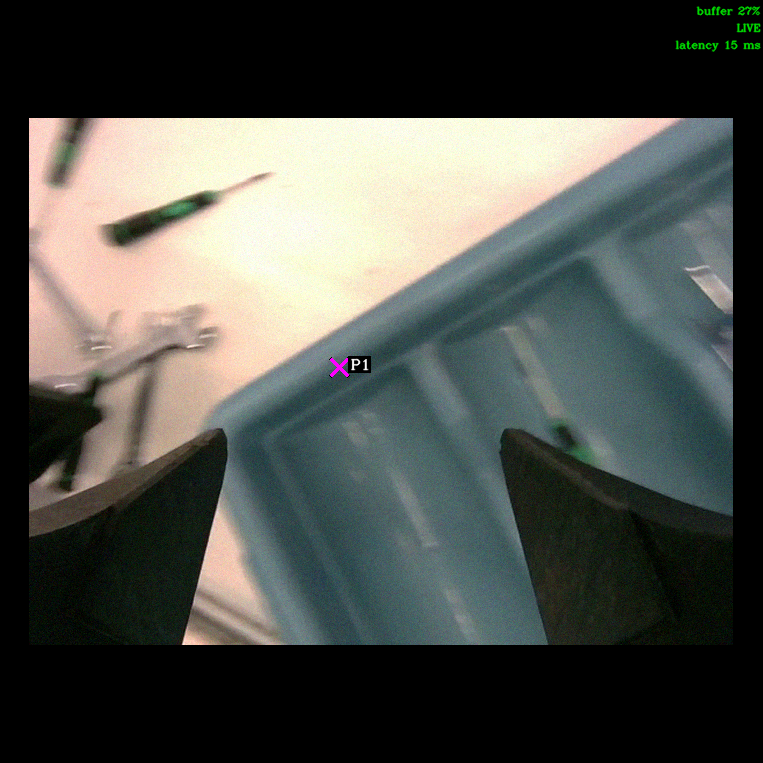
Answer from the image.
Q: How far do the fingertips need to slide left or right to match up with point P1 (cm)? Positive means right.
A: -1.3
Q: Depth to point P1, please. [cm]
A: 25.2
